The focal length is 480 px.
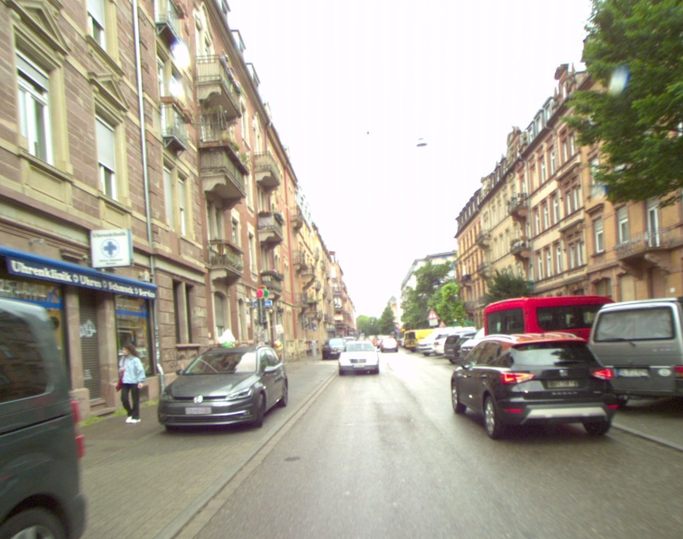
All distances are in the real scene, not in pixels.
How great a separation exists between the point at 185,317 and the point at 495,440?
11.5 m

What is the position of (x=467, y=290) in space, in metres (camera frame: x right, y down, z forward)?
(17.98, 3.20, 67.53)

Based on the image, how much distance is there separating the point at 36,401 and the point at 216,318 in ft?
53.9

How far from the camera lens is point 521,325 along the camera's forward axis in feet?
43.6

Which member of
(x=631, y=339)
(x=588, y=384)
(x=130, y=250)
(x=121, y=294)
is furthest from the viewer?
(x=130, y=250)

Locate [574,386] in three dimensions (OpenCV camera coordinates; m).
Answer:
(3.09, 1.54, 6.09)

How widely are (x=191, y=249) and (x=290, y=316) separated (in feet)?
67.7

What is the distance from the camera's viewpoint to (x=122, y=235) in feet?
34.7

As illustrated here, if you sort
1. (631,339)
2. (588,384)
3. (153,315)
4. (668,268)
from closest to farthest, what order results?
(588,384)
(631,339)
(153,315)
(668,268)

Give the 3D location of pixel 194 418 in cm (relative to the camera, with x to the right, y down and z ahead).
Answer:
(-236, 244, 765)

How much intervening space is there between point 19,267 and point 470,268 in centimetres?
6180

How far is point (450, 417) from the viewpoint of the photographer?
9468 millimetres

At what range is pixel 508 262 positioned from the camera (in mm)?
47465

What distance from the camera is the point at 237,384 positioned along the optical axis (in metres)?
8.39

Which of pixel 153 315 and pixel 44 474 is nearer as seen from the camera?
pixel 44 474

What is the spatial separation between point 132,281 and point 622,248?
22854 millimetres

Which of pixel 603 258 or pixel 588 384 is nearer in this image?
pixel 588 384

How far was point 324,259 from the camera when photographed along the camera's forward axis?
70.4 m

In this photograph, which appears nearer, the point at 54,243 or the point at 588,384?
the point at 588,384

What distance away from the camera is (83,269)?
34.2ft

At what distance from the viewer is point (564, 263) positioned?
1322 inches

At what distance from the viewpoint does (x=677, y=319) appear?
738 cm

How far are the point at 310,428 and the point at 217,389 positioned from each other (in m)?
1.91
